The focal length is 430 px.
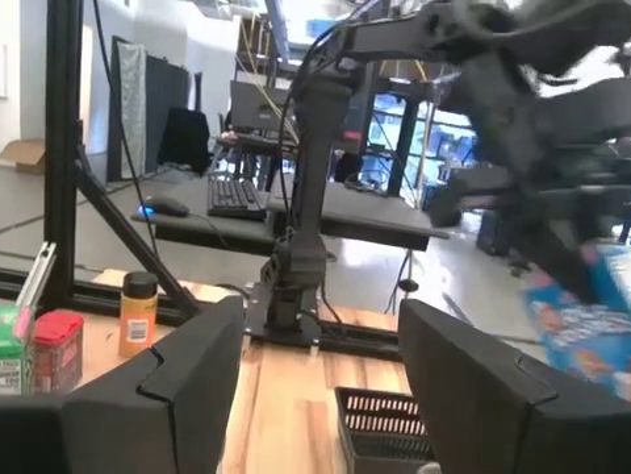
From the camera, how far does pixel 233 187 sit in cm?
138.7

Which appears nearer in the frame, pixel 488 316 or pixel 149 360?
pixel 149 360

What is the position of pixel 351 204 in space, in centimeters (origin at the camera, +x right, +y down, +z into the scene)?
(10.1, -9.2, 123.3)

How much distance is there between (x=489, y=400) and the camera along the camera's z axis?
68mm

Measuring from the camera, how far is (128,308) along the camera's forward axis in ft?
1.810

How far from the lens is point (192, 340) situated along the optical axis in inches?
3.03

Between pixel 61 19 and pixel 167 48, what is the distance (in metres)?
4.809

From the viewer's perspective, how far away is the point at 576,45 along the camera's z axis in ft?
1.001

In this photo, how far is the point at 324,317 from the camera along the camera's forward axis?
783 mm

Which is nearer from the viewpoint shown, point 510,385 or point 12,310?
point 510,385

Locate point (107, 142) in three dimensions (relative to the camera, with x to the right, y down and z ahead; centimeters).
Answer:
(-247.1, -111.2, 490.0)

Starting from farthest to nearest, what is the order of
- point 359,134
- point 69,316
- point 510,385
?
point 359,134 → point 69,316 → point 510,385

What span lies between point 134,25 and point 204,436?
5.587m

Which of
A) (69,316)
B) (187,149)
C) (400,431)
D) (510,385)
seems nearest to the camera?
(510,385)

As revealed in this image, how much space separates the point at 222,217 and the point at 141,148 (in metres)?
4.279

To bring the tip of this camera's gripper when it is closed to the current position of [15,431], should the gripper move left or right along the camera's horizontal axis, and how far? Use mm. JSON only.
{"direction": "left", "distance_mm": 28}

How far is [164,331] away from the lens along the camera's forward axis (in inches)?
25.46

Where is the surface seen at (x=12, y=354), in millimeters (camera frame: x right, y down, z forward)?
(-266, 103, 356)

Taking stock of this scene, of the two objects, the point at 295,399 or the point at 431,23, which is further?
the point at 295,399

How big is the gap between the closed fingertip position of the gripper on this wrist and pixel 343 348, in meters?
0.606

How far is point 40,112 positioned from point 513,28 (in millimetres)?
5746

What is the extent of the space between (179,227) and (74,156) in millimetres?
434

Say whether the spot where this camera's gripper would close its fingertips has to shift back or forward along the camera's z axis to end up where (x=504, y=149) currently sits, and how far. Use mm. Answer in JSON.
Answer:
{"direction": "forward", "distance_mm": 218}

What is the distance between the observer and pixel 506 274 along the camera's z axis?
4520mm

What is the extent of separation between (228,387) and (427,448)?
0.493m

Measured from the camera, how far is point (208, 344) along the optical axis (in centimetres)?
7.6

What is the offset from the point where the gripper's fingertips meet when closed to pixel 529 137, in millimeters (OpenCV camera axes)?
(151, -92, 210)
